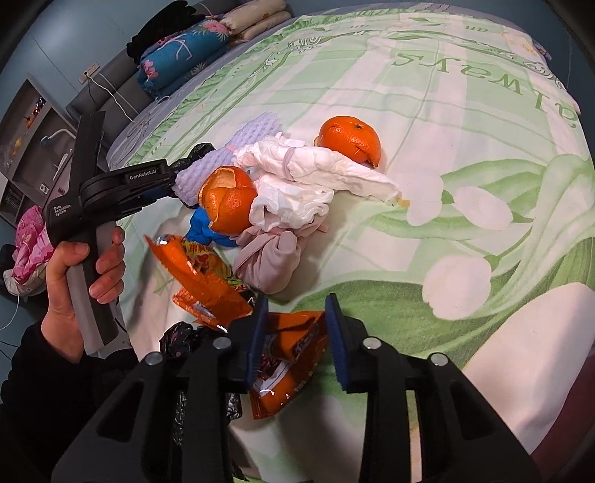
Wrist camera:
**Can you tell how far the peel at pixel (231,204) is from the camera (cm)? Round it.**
Maybe 16 centimeters.

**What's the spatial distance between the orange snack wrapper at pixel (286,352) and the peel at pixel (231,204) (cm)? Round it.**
It's about 11 centimeters.

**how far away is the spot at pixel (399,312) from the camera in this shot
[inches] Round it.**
Close to 5 inches.

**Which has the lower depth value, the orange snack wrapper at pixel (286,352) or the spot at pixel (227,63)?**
It looks like the orange snack wrapper at pixel (286,352) is nearer.

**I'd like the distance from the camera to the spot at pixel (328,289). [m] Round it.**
About 0.15 meters.

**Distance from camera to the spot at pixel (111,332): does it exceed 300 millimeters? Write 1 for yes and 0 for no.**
0

